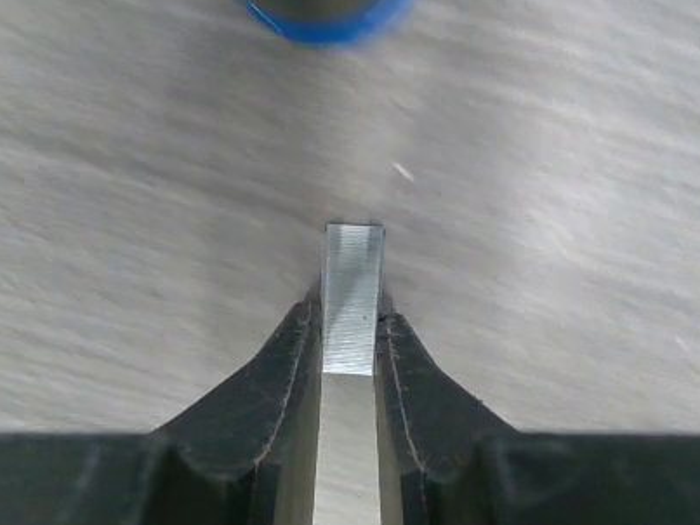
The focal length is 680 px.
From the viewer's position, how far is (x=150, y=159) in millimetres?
139

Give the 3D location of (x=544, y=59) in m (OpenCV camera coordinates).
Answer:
(0.038, -0.040, 0.132)

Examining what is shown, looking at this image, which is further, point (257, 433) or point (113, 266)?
point (113, 266)

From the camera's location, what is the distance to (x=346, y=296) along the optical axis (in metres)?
0.148

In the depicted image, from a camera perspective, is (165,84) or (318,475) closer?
(165,84)

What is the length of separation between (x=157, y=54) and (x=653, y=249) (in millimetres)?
111

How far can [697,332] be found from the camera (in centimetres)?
15.2

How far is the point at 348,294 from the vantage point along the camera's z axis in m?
0.148

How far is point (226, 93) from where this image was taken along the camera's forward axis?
0.441ft

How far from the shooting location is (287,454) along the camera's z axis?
3.04 inches

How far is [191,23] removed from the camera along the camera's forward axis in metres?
0.130

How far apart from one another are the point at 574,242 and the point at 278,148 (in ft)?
0.215

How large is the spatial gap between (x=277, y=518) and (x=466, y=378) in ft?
0.309

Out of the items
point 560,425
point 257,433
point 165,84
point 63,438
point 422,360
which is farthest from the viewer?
point 560,425

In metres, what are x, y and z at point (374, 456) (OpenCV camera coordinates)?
(0.006, 0.046, 0.164)

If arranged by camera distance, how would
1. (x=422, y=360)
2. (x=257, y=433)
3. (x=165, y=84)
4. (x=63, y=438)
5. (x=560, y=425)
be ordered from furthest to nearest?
(x=560, y=425), (x=165, y=84), (x=422, y=360), (x=257, y=433), (x=63, y=438)

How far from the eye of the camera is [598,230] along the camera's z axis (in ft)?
0.472

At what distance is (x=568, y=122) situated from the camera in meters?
0.136

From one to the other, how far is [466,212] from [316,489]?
7.7 cm

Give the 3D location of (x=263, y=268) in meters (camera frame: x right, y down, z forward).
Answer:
(-0.019, 0.001, 0.147)

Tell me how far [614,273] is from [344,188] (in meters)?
0.062

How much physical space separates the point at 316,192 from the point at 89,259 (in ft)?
0.169

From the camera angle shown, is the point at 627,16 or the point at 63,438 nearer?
the point at 63,438
